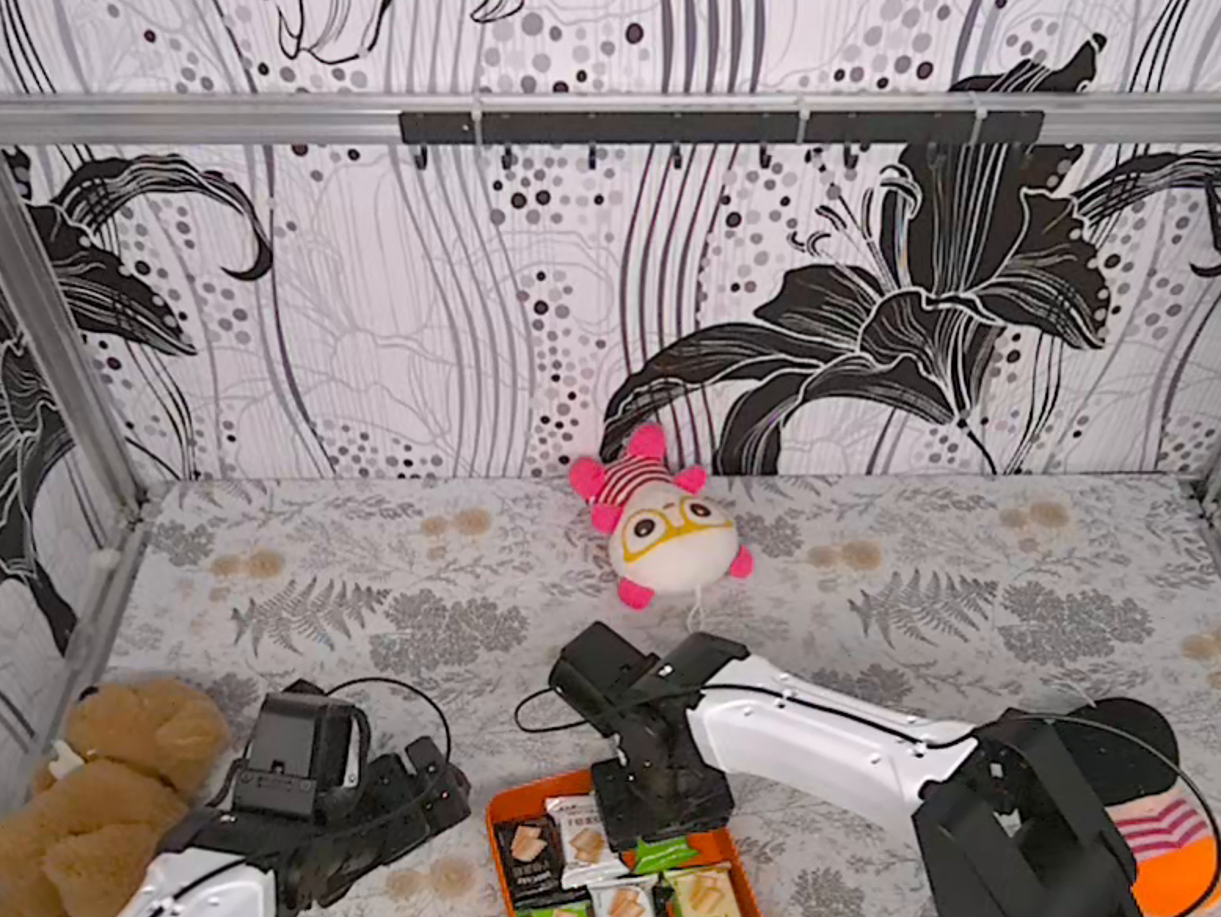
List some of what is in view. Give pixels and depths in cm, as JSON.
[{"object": "white pink owl plush", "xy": [664, 534], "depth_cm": 109.8}, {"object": "aluminium corner frame post", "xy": [2, 226], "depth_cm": 99.5}, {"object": "tan teddy bear plush", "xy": [137, 746], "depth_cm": 93.0}]
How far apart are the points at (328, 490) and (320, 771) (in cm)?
59.2
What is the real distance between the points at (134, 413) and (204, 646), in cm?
27.5
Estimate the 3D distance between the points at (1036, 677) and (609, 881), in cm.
45.8
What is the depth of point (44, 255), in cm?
104.6
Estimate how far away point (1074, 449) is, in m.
1.252
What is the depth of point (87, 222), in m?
1.023
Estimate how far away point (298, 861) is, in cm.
64.1
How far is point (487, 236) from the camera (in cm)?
105.1
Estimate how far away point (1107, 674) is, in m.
1.085
